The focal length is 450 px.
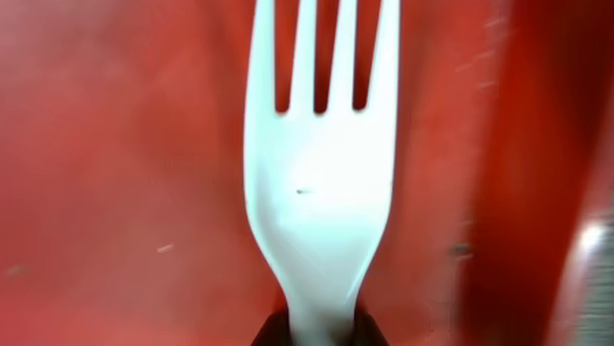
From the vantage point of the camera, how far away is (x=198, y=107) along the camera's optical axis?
3.07 inches

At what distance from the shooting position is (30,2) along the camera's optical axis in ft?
0.24

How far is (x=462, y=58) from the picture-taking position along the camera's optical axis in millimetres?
72

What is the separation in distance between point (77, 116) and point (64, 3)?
1.9 centimetres

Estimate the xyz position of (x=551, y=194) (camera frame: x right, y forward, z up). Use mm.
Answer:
(45, 79, -4)

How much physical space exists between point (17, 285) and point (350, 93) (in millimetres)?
83

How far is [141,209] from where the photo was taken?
8.8 cm

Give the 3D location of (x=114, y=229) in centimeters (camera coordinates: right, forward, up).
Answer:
(-3.9, 9.0, -1.1)

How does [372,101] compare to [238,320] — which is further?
[238,320]

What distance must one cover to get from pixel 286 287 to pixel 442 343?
0.04 metres

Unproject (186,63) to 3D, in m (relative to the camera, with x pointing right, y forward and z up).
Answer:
(-0.020, 0.075, 0.018)

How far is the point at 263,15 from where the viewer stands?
7.0 centimetres

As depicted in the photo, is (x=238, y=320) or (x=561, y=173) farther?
(x=238, y=320)

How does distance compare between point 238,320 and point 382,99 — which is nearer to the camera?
point 382,99

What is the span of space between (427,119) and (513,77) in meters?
0.01

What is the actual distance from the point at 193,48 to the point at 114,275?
5.2 centimetres

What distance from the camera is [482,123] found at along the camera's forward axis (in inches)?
3.01

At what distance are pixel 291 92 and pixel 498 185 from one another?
0.135ft

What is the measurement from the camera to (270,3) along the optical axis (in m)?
0.07

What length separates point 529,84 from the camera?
72 mm

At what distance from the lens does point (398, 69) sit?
73 millimetres
